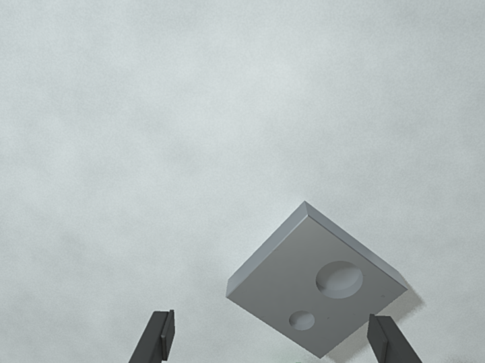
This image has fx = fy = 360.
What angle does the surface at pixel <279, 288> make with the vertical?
About 90°.
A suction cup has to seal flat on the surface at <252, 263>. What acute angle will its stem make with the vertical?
About 90°.
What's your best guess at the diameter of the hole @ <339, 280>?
About 24mm.
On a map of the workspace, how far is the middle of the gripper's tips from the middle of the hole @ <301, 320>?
About 48mm.
